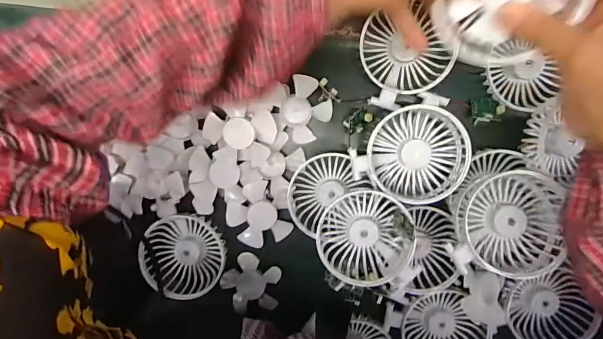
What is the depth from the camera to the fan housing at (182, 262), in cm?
39.4
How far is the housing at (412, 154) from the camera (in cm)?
34.6
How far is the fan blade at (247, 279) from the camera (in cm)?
41.0
